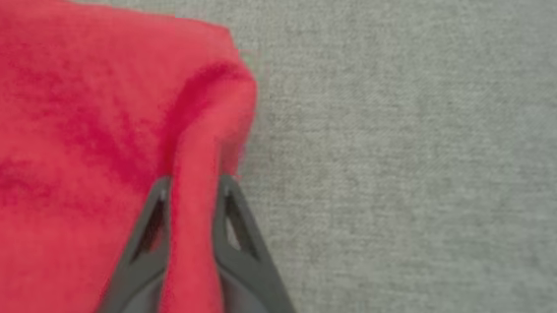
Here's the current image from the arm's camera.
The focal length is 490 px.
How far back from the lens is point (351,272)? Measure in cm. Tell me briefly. Roughly 11.9 centimeters.
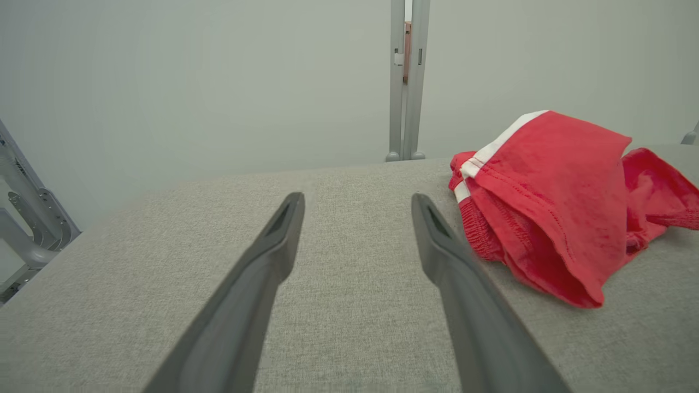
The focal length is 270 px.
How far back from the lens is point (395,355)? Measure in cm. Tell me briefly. Roughly 17.8 centimeters.
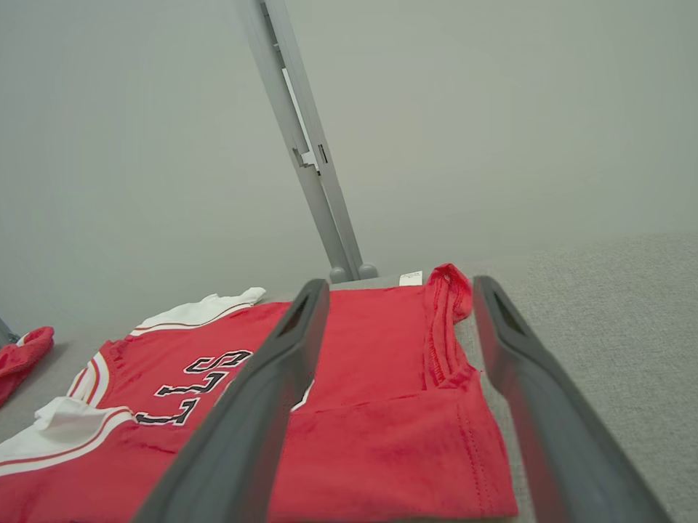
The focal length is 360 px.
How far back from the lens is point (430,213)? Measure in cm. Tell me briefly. Roughly 71.3 centimeters.
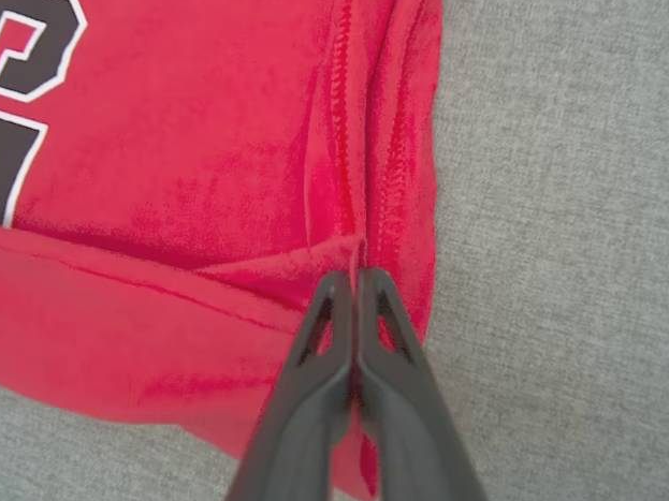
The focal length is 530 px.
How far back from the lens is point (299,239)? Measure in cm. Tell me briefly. Roughly 16.1 centimeters.
